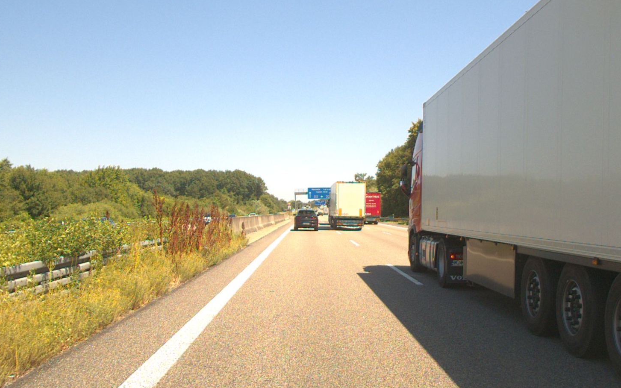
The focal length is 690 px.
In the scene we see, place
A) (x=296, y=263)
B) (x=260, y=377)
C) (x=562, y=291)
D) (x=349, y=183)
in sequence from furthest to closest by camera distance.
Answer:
(x=349, y=183) → (x=296, y=263) → (x=562, y=291) → (x=260, y=377)

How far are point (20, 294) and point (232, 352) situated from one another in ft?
9.90

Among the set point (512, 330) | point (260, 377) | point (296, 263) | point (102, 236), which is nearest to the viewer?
point (260, 377)

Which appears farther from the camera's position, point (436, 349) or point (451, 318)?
point (451, 318)

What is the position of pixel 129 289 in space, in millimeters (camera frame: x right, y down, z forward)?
(-2879, 1443, 10981)

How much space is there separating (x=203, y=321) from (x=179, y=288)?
12.9 feet

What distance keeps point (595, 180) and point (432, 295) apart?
608cm

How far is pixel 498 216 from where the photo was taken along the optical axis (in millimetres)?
10228

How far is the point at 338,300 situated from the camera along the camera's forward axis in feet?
38.6

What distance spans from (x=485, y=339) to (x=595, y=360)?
1.39 m

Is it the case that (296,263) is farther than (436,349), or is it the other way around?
(296,263)

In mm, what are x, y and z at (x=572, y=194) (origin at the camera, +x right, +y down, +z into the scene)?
(2827, 1, 7405)

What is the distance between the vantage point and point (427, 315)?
10178mm

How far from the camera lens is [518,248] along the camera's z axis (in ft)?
30.8

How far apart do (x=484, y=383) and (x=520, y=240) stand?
140 inches

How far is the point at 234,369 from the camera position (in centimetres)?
660

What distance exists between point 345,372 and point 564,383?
1.97m

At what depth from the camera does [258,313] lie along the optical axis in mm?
10166

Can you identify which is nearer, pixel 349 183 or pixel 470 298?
pixel 470 298

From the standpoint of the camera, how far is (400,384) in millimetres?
6056

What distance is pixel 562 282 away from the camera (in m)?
8.02

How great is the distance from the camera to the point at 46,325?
24.7ft

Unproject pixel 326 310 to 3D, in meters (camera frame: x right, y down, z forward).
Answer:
(0.25, 1.71, 10.58)
